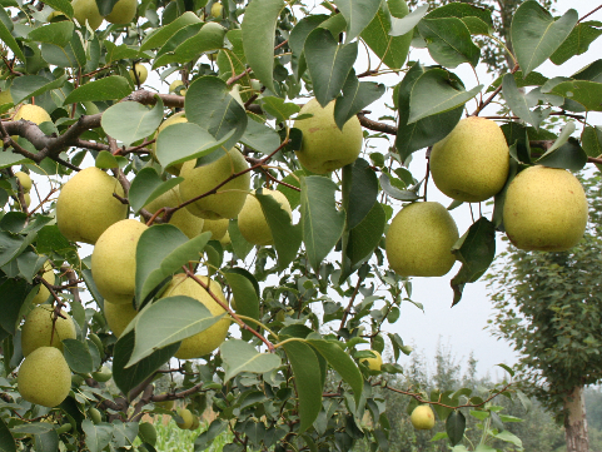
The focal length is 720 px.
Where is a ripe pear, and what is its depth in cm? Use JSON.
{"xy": [545, 209], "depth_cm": 69.0}
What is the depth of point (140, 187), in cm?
67.3
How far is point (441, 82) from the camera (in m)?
0.669
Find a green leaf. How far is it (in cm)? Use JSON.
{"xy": [262, 35], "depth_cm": 64.6}
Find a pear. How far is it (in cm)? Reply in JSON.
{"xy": [471, 160], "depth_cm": 71.7}
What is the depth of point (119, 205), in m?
0.782
